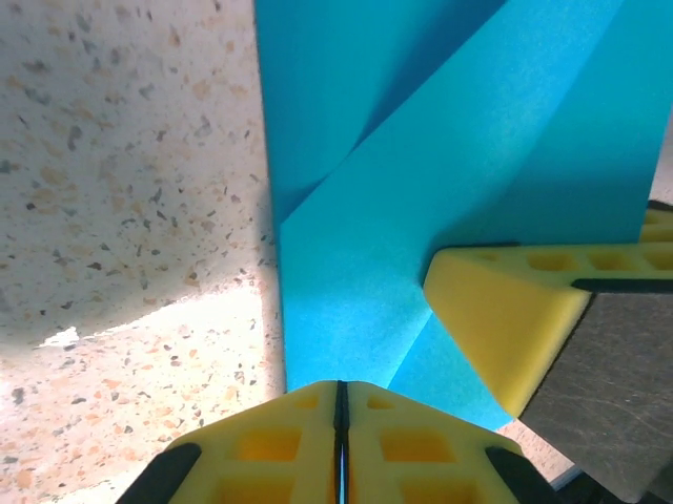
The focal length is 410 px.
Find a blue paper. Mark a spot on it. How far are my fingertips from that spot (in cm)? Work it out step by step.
Where the fingertips would meet: pixel (342, 401), depth ≈ 9.3 cm
Blue paper: pixel (452, 170), depth ≈ 11.1 cm
Forward = object depth - fingertip depth = 11.1 - 9.3 = 1.8 cm
Right of the fingertips ≈ 3.0 cm
Down from the fingertips ≈ -5.6 cm
Distance = √(forward² + right² + down²) = √(1.8² + 3.0² + (-5.6)²) = 6.6 cm
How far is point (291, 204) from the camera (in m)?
0.114
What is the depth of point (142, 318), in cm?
10.6
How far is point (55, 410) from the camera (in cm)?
10.1
